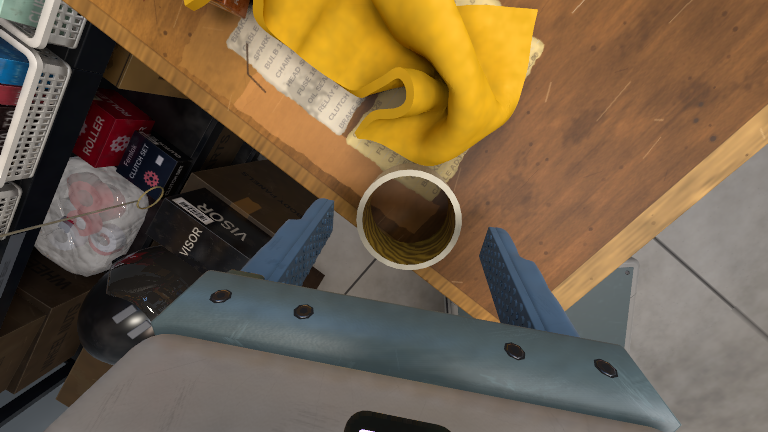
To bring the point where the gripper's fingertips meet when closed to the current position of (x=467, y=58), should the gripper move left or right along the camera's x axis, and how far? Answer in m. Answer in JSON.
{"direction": "right", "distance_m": 0.026}

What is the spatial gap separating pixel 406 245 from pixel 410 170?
0.221 ft

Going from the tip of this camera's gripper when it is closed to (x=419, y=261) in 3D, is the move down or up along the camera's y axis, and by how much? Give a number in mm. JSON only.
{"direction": "down", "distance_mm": 22}

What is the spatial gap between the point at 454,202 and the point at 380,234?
0.065 m

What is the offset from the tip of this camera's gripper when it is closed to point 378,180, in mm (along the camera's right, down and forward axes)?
(-17, -28, 5)

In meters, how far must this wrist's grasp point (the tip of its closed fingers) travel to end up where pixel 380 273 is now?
0.884

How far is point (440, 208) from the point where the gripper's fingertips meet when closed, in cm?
5.4

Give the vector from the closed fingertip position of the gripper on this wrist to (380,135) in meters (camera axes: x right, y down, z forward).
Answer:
(-0.016, -0.060, 0.027)

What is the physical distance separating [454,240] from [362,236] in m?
0.056

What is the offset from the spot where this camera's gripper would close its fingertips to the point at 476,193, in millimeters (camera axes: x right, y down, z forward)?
(52, -23, 40)

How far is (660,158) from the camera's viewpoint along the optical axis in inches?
7.32

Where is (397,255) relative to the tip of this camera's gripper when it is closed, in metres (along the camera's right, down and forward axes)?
(-0.004, 0.019, 0.030)

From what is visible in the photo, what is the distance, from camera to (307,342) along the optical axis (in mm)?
62

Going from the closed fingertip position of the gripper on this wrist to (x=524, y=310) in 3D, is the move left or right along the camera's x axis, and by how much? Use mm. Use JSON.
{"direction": "right", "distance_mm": 36}

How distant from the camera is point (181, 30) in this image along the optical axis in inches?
7.54

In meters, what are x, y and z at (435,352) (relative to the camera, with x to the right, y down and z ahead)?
(0.011, 0.030, 0.064)

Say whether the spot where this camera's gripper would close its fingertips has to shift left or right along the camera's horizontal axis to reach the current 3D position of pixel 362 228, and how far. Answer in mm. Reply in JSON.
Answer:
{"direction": "left", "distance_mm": 27}

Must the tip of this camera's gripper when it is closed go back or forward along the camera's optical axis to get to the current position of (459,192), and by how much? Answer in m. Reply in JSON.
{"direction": "forward", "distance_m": 0.041}

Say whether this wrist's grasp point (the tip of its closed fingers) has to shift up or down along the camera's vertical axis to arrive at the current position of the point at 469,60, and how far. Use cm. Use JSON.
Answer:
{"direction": "up", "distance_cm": 8.1}

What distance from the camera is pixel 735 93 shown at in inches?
6.79
